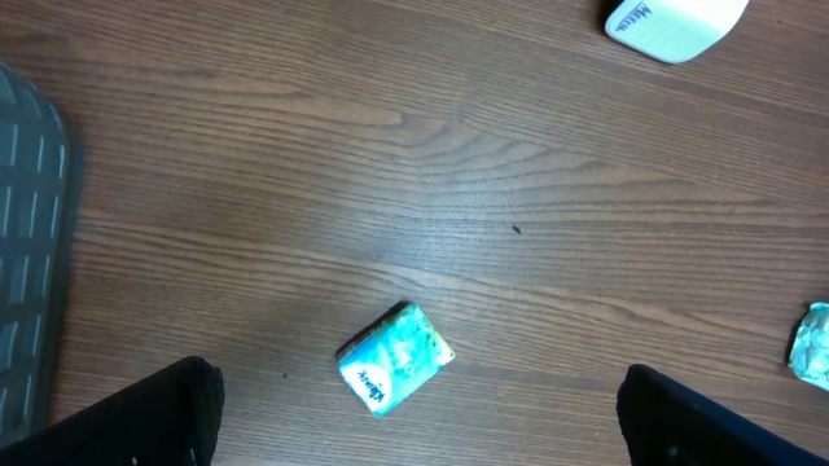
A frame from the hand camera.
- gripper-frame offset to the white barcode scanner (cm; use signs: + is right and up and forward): (+21, +7, +31)
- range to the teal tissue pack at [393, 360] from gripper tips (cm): 22
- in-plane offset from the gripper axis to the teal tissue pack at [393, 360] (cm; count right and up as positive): (-2, -15)
